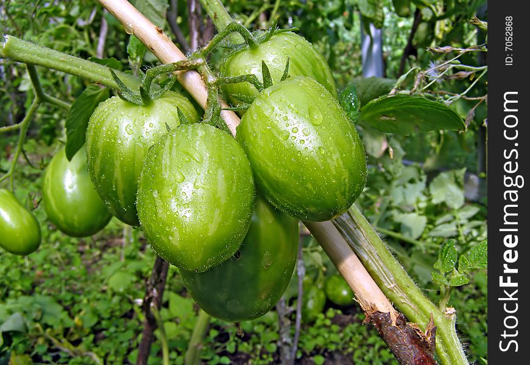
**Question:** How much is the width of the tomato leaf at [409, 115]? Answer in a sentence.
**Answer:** For the tomato leaf at [409, 115], the width is 0.8 inches.

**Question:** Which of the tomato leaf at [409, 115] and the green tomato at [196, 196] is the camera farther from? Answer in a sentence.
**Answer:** Checking the tomato leaf at [409, 115] against the green tomato at [196, 196], the farther from the camera turns out to be the tomato leaf.

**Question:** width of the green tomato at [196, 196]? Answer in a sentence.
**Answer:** Edge to edge, the green tomato at [196, 196] spans 2.1 inches.

